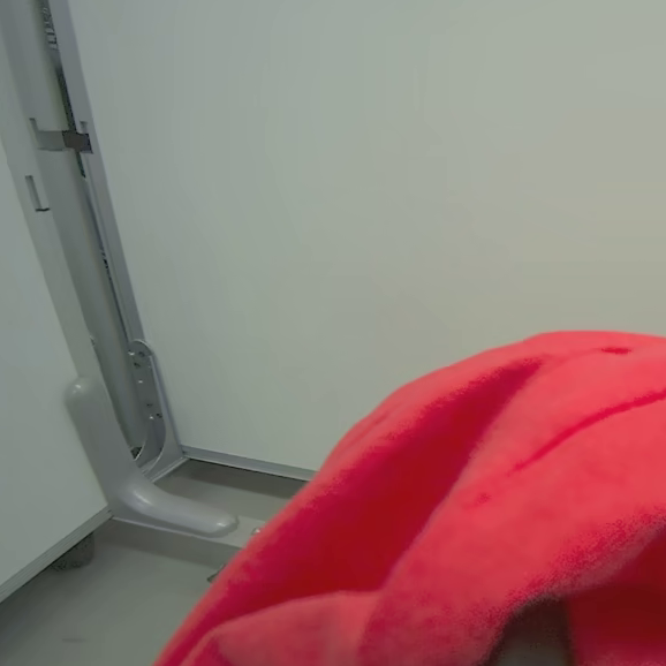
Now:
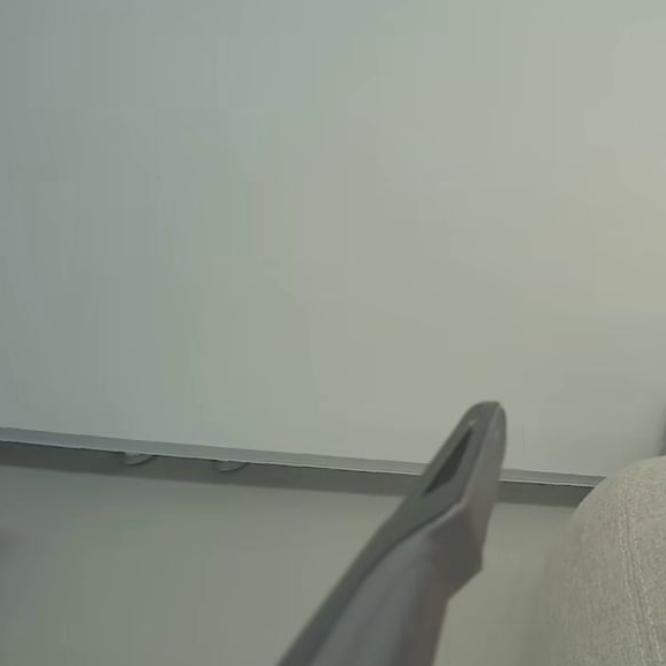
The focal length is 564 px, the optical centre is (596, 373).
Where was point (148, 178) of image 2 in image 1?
[445, 275]
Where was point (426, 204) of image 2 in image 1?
[662, 298]
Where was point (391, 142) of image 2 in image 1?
[639, 247]
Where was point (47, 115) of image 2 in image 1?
[380, 227]
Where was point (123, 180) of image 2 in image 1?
[427, 277]
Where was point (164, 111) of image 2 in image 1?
[466, 225]
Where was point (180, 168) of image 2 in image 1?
[470, 268]
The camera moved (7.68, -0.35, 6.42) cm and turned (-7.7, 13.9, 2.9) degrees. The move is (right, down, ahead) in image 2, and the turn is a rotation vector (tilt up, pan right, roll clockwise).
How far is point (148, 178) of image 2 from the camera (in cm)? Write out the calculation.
Match in image 1: (445, 275)
Lens distortion: too large to triangulate
Estimated depth ≈ 47.8 cm
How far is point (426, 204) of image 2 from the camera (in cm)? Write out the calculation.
Match in image 1: (662, 298)
Lens distortion: small
With the camera's turn undone = (662, 298) rotated by (7.7, -13.9, -2.9) degrees = (518, 219)
Disparity in x = 518 − 426 = 92 px
Pixels from centre = 518 − 596 = -78 px
Depth = (focal length × move right − pixels from centre × move ahead) ÷ disparity = (564 × 7.68 − (-78) × 6.42) ÷ 92 = (4331.52 − (-500.76)) ÷ 92 = 4832.28 ÷ 92 = 52.5 cm
